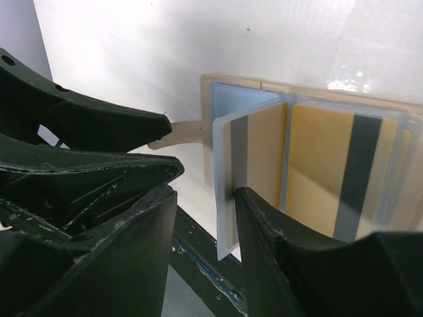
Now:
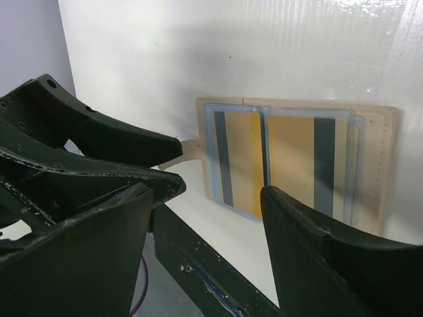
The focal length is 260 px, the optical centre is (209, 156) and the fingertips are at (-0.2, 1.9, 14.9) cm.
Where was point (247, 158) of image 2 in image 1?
[262, 150]
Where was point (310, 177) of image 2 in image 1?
[338, 178]
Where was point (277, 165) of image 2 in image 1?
[299, 160]
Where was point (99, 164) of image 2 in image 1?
[91, 157]
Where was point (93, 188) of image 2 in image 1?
[87, 183]
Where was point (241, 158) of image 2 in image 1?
[254, 148]
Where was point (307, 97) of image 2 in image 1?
[347, 89]
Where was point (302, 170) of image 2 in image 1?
[329, 170]
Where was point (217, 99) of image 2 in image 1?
[227, 79]
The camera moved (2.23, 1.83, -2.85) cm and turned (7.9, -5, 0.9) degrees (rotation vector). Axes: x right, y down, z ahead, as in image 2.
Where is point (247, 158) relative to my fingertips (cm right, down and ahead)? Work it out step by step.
Match in image 1: (262, 150)
Lens distortion: small
With the camera's turn undone = (262, 150) rotated by (-7.9, 5, -0.9) degrees = (287, 185)
Disparity in x = 287 − 247 = 40 px
Pixels from centre = 287 − 209 = 78 px
Depth = (focal length × move right − pixels from centre × move ahead) / disparity = (260 × 2.23 − 78 × (-2.85)) / 40 = (579.8 − (-222.3)) / 40 = 802.1 / 40 = 20.1 cm
Right of the camera = (x − centre x) × depth / focal length = (247 − 209) × 20.1 / 260 = 2.9 cm
Down from the camera = (y − centre y) × depth / focal length = (158 − 156) × 20.1 / 260 = 0.2 cm
Offset = (right, down, depth) − fingertips = (2.9, 0.2, 20.1) − (-0.2, 1.9, 14.9) = (3.1, -1.7, 5.2) cm
Between the fingers? no
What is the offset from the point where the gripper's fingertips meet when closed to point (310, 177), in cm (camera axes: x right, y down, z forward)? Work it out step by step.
Match in image 1: (338, 178)
Lens distortion: small
With the camera's turn undone = (338, 178) rotated by (-7.9, 5, -0.9) degrees = (372, 214)
Disparity in x = 372 − 310 = 62 px
Pixels from centre = 372 − 209 = 163 px
Depth = (focal length × move right − pixels from centre × move ahead) / disparity = (260 × 2.23 − 163 × (-2.85)) / 62 = (579.8 − (-464.55)) / 62 = 1044.35 / 62 = 16.8 cm
Right of the camera = (x − centre x) × depth / focal length = (310 − 209) × 16.8 / 260 = 6.5 cm
Down from the camera = (y − centre y) × depth / focal length = (177 − 156) × 16.8 / 260 = 1.4 cm
Offset = (right, down, depth) − fingertips = (6.5, 1.4, 16.8) − (-0.2, 1.9, 14.9) = (6.7, -0.5, 1.9) cm
Between the fingers? no
